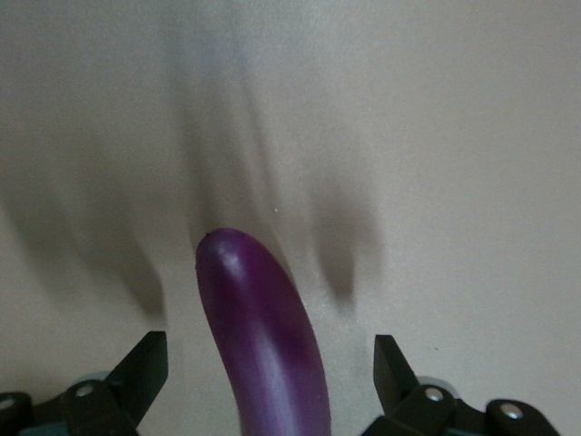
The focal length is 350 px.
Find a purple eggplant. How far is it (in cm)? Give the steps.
Position in the image: (260, 327)
Opposite edges: (219, 349), (308, 321)
Span in pixels = √((308 - 219)² + (349 - 321)²) = 93 px
Physical span ≈ 3.7 cm
Depth = focal length · physical span / span in pixels = 350 · 3.7 / 93 = 13.9 cm
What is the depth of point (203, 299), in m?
0.137
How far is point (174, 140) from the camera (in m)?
0.144
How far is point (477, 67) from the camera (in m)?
0.147
